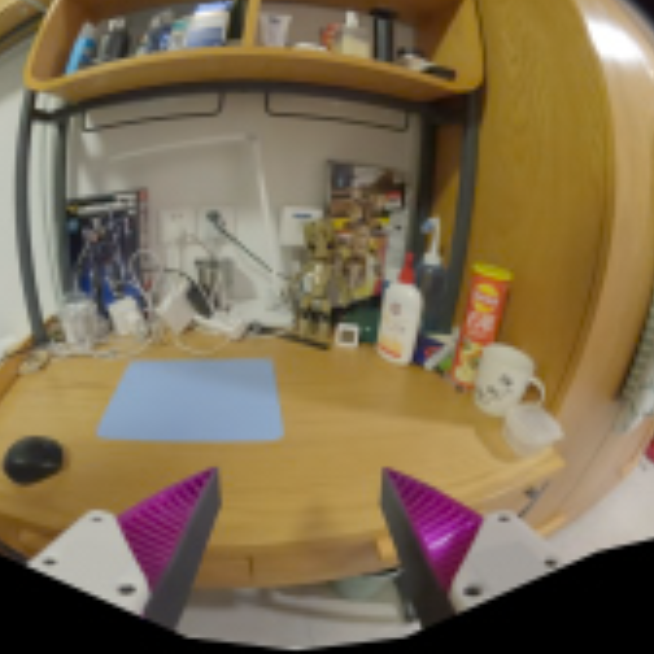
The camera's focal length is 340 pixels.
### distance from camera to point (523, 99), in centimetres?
40.9cm

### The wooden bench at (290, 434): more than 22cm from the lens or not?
yes

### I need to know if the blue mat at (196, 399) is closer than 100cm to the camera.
yes

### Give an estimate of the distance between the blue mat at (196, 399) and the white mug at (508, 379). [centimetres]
47.7cm

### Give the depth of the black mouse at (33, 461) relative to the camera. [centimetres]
26.7cm

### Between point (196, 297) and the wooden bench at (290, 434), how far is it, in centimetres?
35.8cm

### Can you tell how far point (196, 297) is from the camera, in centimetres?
64.4cm

